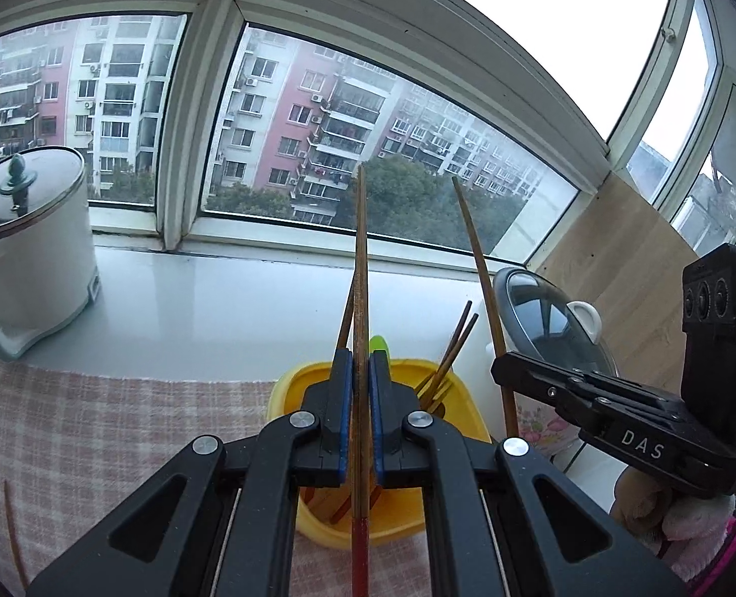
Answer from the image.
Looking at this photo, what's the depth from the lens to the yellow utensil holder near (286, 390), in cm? It's about 16.6 cm away.
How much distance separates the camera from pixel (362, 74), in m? It's about 0.334 m away.
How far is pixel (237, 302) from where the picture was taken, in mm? Roughly 366 mm from the viewpoint.
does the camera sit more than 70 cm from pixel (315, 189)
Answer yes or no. No.
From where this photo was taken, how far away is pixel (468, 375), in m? Roughly 0.362 m from the viewpoint.
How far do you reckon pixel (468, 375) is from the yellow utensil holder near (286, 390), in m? Just about 0.263 m.
